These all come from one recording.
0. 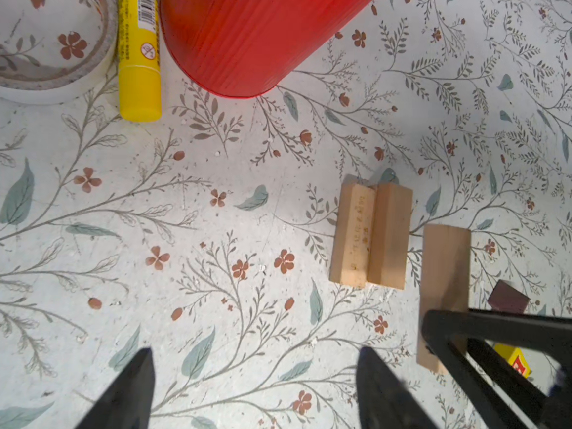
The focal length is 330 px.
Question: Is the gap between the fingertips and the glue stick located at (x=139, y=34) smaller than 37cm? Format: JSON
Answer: {"result": true}

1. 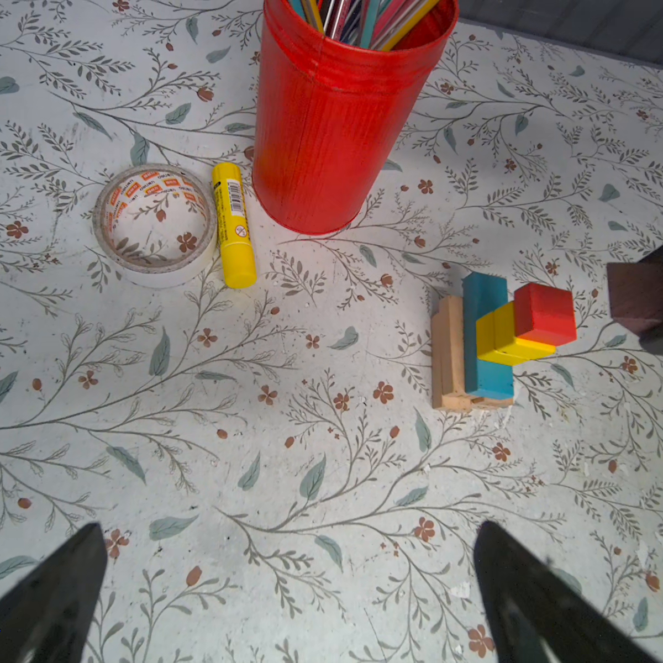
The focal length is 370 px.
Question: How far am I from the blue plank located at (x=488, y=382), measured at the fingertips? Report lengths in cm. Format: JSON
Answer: {"result_cm": 22.6}

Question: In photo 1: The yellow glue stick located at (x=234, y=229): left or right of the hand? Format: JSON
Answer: {"result": "left"}

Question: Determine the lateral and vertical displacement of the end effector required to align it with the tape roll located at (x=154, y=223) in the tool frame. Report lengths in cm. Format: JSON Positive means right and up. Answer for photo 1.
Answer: {"right_cm": -10.8, "up_cm": 2.3}

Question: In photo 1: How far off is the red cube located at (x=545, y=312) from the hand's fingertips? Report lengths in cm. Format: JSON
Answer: {"result_cm": 21.5}

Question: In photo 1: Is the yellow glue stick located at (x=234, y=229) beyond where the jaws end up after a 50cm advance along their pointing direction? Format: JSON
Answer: {"result": false}

